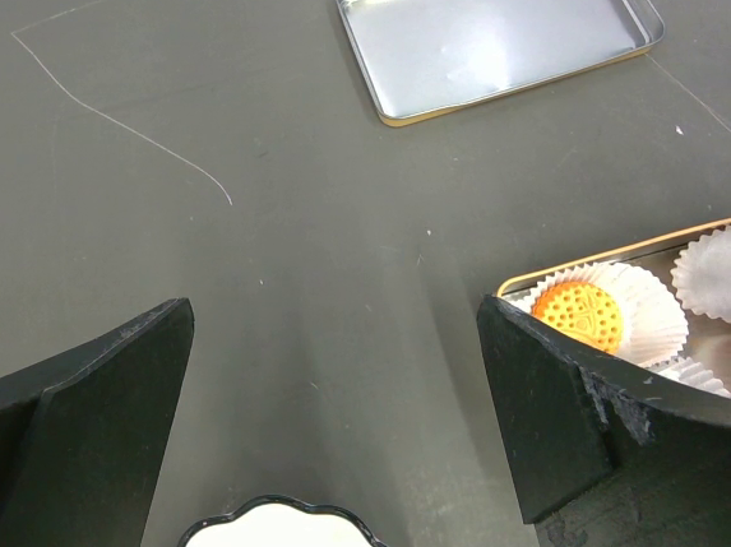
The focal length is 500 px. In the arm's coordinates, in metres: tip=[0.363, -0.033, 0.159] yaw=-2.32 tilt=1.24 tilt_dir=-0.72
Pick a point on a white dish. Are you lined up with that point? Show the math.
White dish: at (278, 527)
Where the gripper would land if it went straight down: (359, 371)
Error right in the image ~ -0.036 m
Error up in the image ~ -0.073 m
Image right, in the arm's axes = (cos(yaw), sin(yaw)) = (cos(-2.32), sin(-2.32)) = (-0.681, -0.732)
Image up, in the arm's axes = (-sin(yaw), cos(yaw)) = (0.732, -0.681)
Move = error right * image right + error up * image up = -0.036 * (-0.681, -0.732) + (-0.073) * (0.732, -0.681) = (-0.029, 0.076) m
Goal = tip + move = (0.363, -0.033) + (-0.029, 0.076) = (0.334, 0.043) m
Length of the move = sqrt((-0.029)**2 + 0.076**2) = 0.081 m
Lined up (within 0.02 m)? 0.081 >= 0.02, so no
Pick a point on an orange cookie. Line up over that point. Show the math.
Orange cookie: at (578, 310)
Where the gripper would land if it went straight down: (359, 371)
Error right in the image ~ 0.114 m
Error up in the image ~ 0.026 m
Image right, in the arm's axes = (cos(yaw), sin(yaw)) = (cos(-2.32), sin(-2.32)) = (-0.681, -0.732)
Image up, in the arm's axes = (-sin(yaw), cos(yaw)) = (0.732, -0.681)
Move = error right * image right + error up * image up = 0.114 * (-0.681, -0.732) + 0.026 * (0.732, -0.681) = (-0.059, -0.101) m
Goal = tip + move = (0.363, -0.033) + (-0.059, -0.101) = (0.304, -0.134) m
Length of the move = sqrt((-0.059)**2 + (-0.101)**2) = 0.117 m
Lined up to begin with (within 0.02 m)? 0.117 >= 0.02, so no
